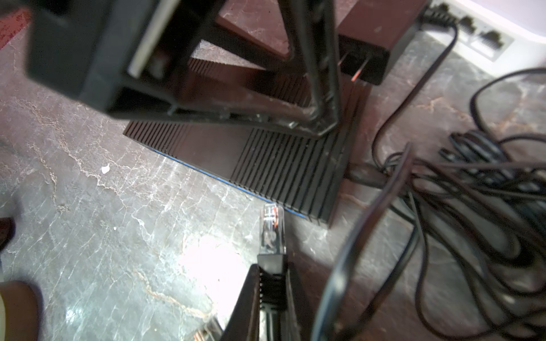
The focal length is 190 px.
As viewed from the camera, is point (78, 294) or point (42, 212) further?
point (42, 212)

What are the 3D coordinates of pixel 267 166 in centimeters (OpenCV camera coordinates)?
(-0.1, 0.0, 10.0)

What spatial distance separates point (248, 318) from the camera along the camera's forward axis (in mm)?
62

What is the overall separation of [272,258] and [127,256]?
4.21 inches

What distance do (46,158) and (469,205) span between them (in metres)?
0.330

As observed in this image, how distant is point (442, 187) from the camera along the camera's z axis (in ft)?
0.303

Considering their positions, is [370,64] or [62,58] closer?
[62,58]

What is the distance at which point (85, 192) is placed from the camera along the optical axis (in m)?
0.160

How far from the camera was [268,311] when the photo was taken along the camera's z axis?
8.1cm

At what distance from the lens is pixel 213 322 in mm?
102

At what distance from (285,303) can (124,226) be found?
125 mm

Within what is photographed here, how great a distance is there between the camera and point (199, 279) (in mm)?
111

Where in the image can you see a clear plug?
(271, 233)

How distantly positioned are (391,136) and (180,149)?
123mm

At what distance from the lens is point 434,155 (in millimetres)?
99

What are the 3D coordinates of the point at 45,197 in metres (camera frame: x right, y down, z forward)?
(-0.202, 0.027, 0.172)

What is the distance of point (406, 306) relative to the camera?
8.3cm
